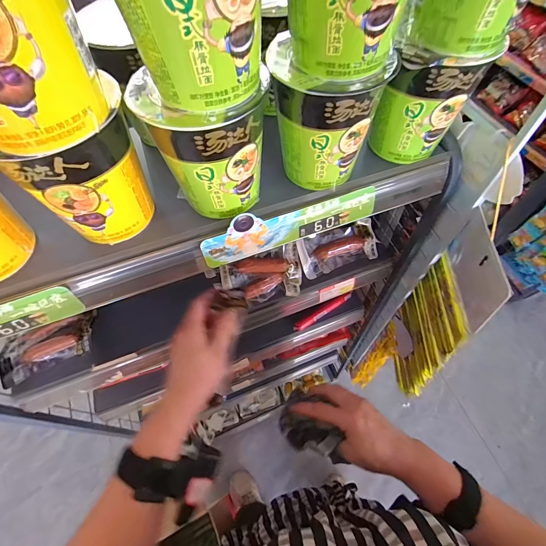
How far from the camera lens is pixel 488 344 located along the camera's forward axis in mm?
1326

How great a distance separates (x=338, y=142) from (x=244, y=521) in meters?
1.001

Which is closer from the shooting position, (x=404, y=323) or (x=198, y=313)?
(x=198, y=313)

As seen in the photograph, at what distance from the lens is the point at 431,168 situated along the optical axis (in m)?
0.360

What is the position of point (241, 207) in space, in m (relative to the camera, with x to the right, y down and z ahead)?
(-0.031, -0.066, 0.308)

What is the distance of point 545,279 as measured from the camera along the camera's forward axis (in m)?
1.320

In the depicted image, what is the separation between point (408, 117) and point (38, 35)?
290mm

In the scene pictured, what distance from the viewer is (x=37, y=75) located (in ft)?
0.521

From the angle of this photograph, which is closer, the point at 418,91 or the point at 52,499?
the point at 418,91

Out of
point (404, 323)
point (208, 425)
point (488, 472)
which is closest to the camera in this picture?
point (404, 323)

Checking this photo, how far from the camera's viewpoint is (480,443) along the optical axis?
134.2 centimetres

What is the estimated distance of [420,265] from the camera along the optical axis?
1.741 ft

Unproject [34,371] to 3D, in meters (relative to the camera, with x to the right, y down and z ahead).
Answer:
(-0.343, 0.141, 0.456)

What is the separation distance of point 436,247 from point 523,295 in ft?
4.982

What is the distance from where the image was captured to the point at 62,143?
0.625 ft

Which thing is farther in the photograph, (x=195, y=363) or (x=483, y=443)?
(x=483, y=443)

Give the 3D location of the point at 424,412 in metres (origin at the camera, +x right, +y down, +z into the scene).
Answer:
(0.694, 0.636, 1.408)

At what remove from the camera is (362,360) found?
3.344ft

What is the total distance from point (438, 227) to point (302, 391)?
100.0cm

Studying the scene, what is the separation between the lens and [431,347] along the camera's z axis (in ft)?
1.751

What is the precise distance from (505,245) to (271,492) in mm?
1463

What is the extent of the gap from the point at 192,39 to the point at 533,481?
1.895m

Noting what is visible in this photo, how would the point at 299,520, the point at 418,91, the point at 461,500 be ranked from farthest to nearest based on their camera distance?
the point at 299,520 > the point at 461,500 > the point at 418,91
